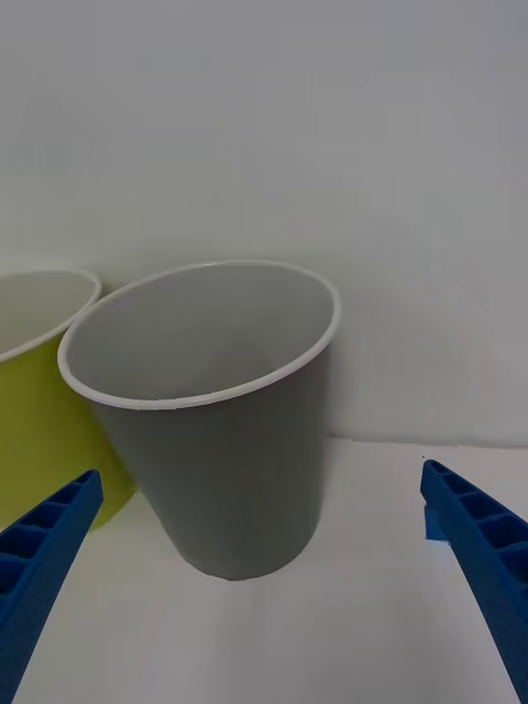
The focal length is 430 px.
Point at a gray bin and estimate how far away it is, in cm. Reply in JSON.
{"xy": [209, 397], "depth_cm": 23.8}
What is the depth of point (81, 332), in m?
0.331
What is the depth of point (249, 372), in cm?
43.3
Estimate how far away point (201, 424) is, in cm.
25.2
